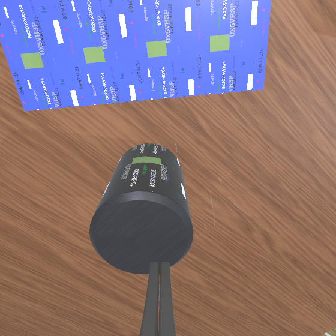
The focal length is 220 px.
approach-axis distance from the jaw tips to the book (cm) = 11.3
horizontal and vertical end effector correction for the book (cm; positive means right and down) = -2.5, -13.1
